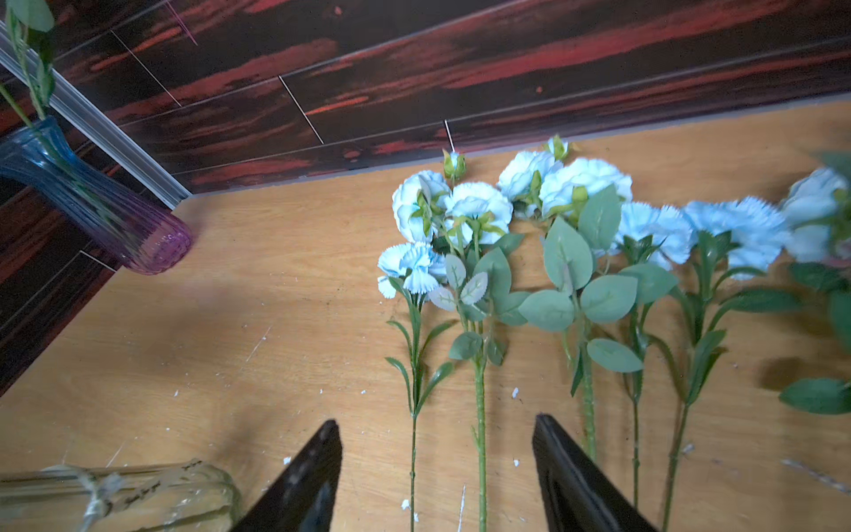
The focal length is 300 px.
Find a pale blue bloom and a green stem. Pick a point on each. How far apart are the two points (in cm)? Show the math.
Pale blue bloom: pixel (415, 257), depth ≈ 28.8 cm
Green stem: pixel (681, 429), depth ≈ 19.5 cm
Offset in the image plane ≈ 20.8 cm
Depth offset = 28.8 − 19.5 = 9.3 cm
Straight-line distance = √(offset in the image plane² + depth offset²) = √(20.8² + 9.3²) = 22.8 cm
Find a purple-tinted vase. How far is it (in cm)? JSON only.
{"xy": [131, 228], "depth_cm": 46.9}
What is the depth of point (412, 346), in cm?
27.0
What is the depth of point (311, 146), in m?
0.533
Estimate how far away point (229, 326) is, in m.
0.387
